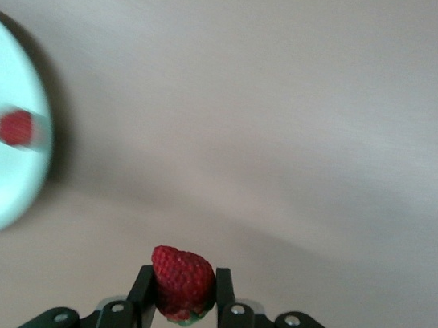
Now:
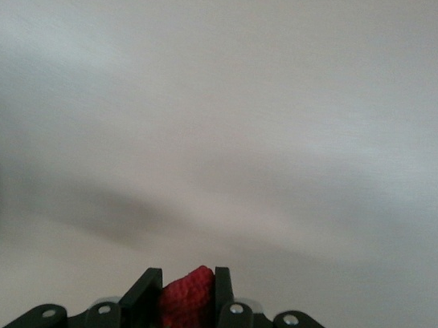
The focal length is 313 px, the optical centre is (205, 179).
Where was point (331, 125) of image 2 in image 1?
[384, 119]
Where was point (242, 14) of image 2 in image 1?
[319, 3]
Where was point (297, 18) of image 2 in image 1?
[371, 13]
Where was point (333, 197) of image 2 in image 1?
[373, 186]
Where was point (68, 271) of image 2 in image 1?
[122, 223]
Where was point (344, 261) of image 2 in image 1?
[373, 245]
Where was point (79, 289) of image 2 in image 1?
[130, 240]
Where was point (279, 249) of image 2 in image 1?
[316, 226]
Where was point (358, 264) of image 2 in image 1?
[386, 249]
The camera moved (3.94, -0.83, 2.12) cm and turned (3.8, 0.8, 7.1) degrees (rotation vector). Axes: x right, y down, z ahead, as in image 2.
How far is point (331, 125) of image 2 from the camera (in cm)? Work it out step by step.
Match in image 1: (384, 119)
Lens distortion: small
Corrected for the turn = (384, 119) rotated by (-3.8, -0.8, -7.1) degrees = (369, 120)
Parallax in x = 369 − 331 = 38 px
Pixels from centre = 369 − 205 = 164 px
Depth = (focal length × move right − pixels from centre × move ahead) / parallax = (313 × 3.94 − 164 × 2.12) / 38 = (1233.22 − 347.68) / 38 = 885.54 / 38 = 23.3 cm
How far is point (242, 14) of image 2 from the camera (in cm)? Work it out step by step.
Match in image 1: (319, 3)
Lens distortion: small
Corrected for the turn = (319, 3) rotated by (-3.8, -0.8, -7.1) degrees = (290, 18)
Parallax in x = 290 − 242 = 48 px
Pixels from centre = 290 − 205 = 85 px
Depth = (focal length × move right − pixels from centre × move ahead) / parallax = (313 × 3.94 − 85 × 2.12) / 48 = (1233.22 − 180.2) / 48 = 1053.02 / 48 = 21.9 cm
